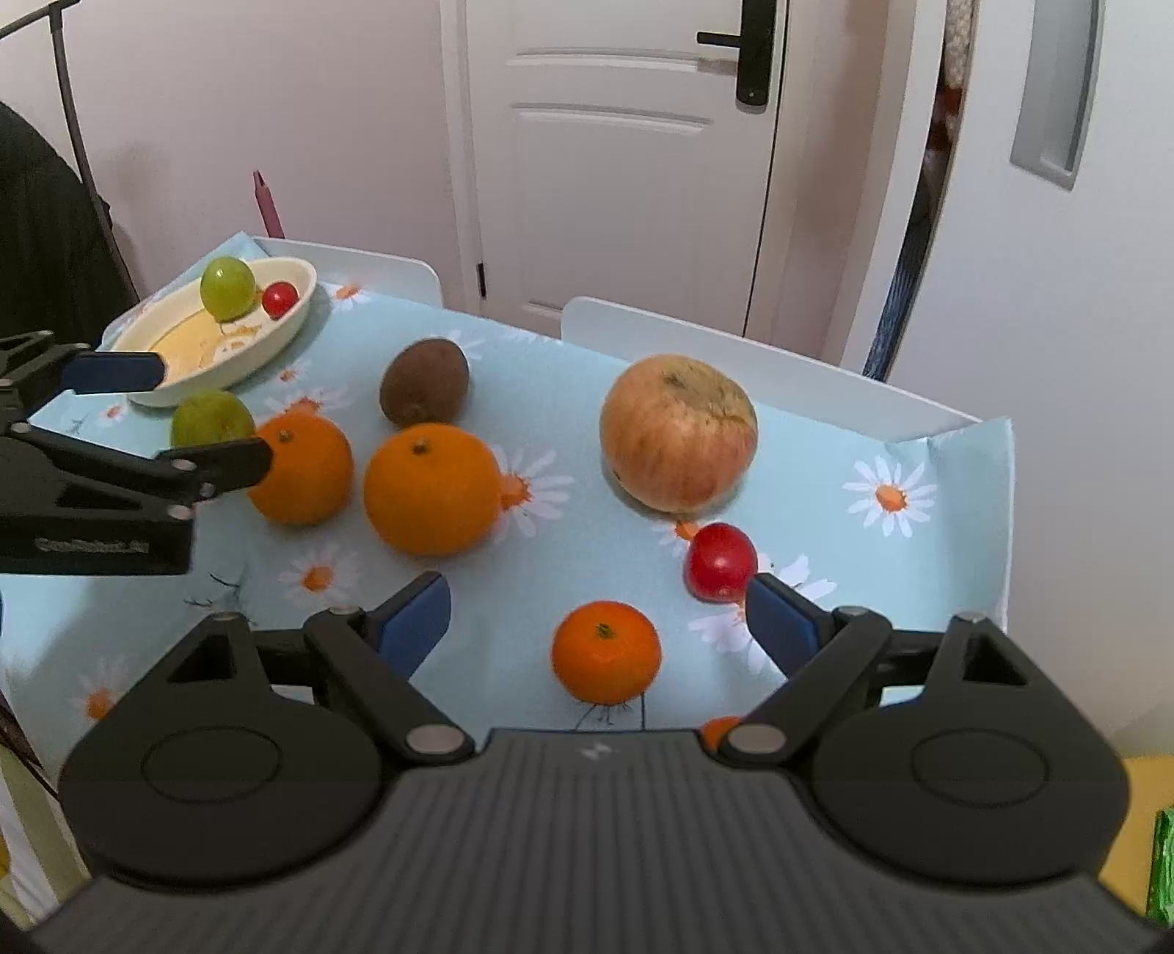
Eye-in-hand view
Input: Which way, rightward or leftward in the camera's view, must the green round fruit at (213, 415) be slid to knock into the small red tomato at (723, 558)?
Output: Rightward
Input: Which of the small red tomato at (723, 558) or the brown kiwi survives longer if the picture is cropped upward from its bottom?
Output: The brown kiwi
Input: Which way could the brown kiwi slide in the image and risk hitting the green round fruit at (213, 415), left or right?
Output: Left
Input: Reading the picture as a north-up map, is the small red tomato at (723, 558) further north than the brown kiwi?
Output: No
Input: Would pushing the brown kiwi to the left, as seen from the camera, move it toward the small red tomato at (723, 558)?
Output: No
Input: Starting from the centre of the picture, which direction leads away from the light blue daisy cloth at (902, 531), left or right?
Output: Left
